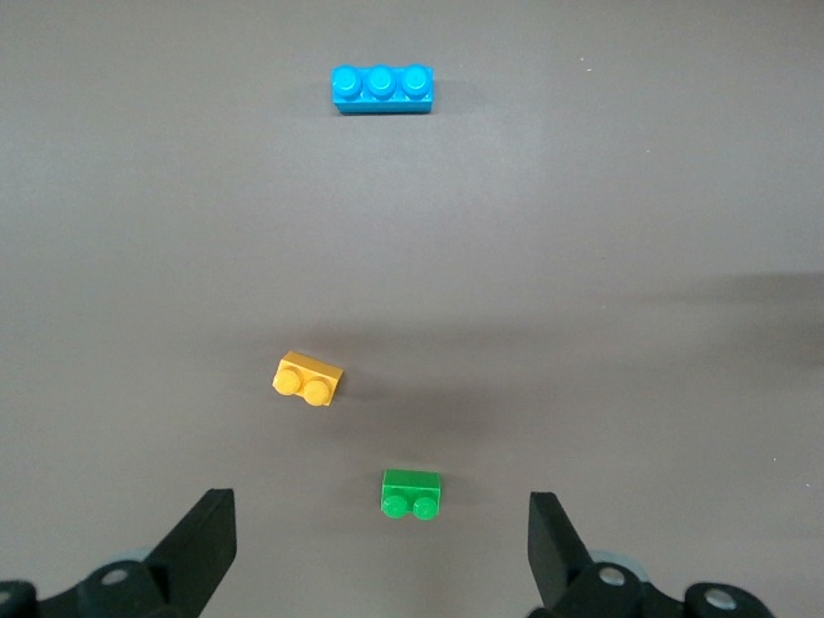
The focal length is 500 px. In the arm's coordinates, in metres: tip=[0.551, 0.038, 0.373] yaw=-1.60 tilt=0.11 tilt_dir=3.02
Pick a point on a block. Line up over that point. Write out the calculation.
Block: at (379, 89)
Where the gripper would land: (409, 304)
Gap right in the picture ≈ -0.022 m
Gap up in the picture ≈ 0.207 m
Picture right, in the arm's axes = (cos(yaw), sin(yaw)) = (cos(-1.60), sin(-1.60)) = (-0.029, -1.000)
Picture up, in the arm's axes = (-sin(yaw), cos(yaw)) = (1.000, -0.029)
Move = gap right * picture right + gap up * picture up = -0.022 * (-0.029, -1.000) + 0.207 * (1.000, -0.029) = (0.208, 0.016) m
New position = tip + move = (0.551, 0.038) + (0.208, 0.016) = (0.759, 0.054) m
Length of the move = sqrt(0.208^2 + 0.016^2) = 0.209 m
Lined up before moving (within 0.02 m)? 0.209 >= 0.02, so no
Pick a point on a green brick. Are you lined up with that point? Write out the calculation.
Green brick: at (410, 492)
Where the gripper would land: (409, 304)
Gap right in the picture ≈ -0.003 m
Gap up in the picture ≈ -0.195 m
Picture right, in the arm's axes = (cos(yaw), sin(yaw)) = (cos(-1.60), sin(-1.60)) = (-0.029, -1.000)
Picture up, in the arm's axes = (-sin(yaw), cos(yaw)) = (1.000, -0.029)
Move = gap right * picture right + gap up * picture up = -0.003 * (-0.029, -1.000) + (-0.195) * (1.000, -0.029) = (-0.195, 0.009) m
New position = tip + move = (0.551, 0.038) + (-0.195, 0.009) = (0.356, 0.047) m
Length of the move = sqrt((-0.195)^2 + 0.009^2) = 0.195 m
Lined up (within 0.02 m)? 0.195 >= 0.02, so no
